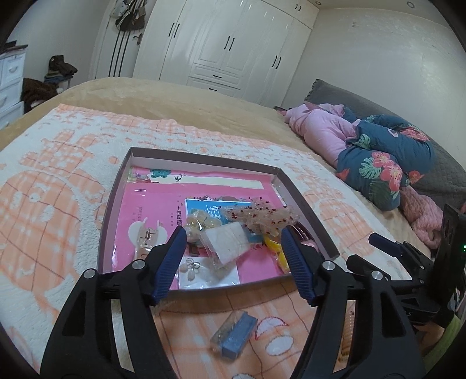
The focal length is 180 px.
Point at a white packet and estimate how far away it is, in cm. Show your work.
Pixel: (229, 242)
Edge pixels: (220, 225), (231, 262)
Apparent size = √((231 − 220)² + (262 − 225)²) = 39 px
True size ≈ 4.2 cm
Depth = focal length × true size ÷ apparent size = 180 × 4.2 ÷ 39 = 19.4 cm
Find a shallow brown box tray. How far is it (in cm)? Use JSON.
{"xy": [306, 204], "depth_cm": 30.6}
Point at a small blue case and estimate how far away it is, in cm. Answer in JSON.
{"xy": [237, 335], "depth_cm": 11.1}
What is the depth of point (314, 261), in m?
0.081
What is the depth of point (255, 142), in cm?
59.3
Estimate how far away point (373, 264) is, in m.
0.270
